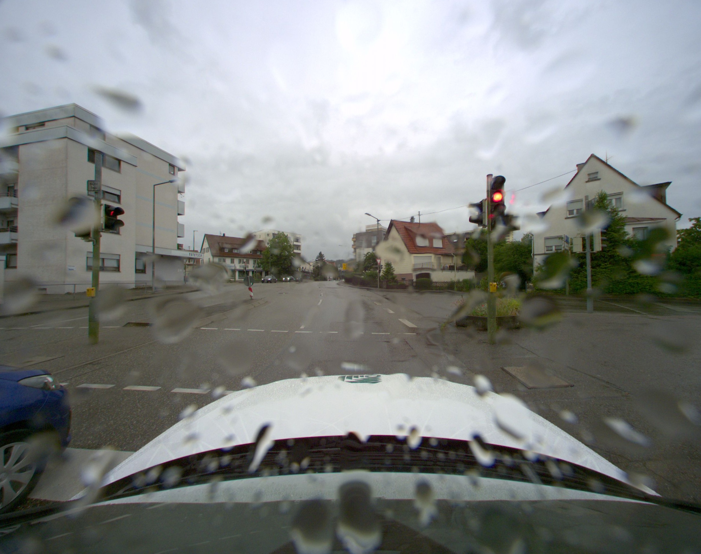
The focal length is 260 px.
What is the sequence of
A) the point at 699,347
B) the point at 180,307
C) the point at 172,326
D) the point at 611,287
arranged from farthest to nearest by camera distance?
the point at 611,287 → the point at 180,307 → the point at 172,326 → the point at 699,347

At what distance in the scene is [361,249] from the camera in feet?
213

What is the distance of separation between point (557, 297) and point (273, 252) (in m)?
62.6

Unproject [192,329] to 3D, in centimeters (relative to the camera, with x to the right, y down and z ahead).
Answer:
(-457, 149, 737)

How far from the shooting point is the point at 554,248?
22773 mm

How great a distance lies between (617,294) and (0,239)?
4632 cm

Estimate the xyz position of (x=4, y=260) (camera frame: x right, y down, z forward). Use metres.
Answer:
(-16.75, -0.72, 12.51)

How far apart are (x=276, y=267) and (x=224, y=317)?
213ft

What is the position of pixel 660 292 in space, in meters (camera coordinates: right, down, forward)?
(19.27, 1.08, 16.57)

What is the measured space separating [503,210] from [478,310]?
3.09 meters

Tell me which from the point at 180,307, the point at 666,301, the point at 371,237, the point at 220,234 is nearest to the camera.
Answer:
the point at 180,307

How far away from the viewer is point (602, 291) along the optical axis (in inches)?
723

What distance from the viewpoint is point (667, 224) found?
1835cm

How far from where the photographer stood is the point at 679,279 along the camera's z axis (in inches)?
633

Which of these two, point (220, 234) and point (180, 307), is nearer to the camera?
point (180, 307)

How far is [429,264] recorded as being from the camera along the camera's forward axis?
33.6 meters

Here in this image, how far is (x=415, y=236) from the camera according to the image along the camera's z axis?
33843mm

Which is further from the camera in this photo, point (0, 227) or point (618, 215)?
point (0, 227)

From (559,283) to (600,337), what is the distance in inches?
698

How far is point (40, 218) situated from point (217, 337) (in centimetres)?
2618

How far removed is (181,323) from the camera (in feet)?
25.0

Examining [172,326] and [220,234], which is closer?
[172,326]

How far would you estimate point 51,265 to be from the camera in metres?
20.2
